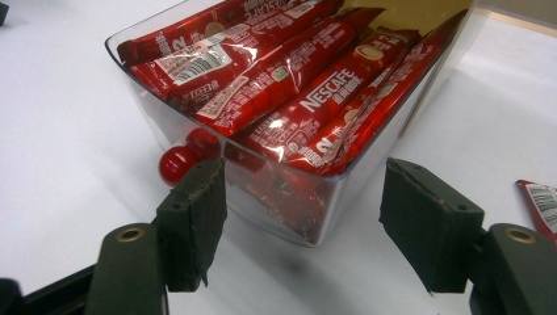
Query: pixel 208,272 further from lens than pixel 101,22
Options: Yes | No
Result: No
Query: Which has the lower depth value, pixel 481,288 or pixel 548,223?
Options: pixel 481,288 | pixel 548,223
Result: pixel 481,288
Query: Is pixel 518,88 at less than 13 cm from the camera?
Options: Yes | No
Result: No
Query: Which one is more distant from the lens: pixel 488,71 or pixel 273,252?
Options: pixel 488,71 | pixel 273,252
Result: pixel 488,71
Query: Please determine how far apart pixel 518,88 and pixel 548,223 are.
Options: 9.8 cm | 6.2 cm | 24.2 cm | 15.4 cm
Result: 15.4 cm
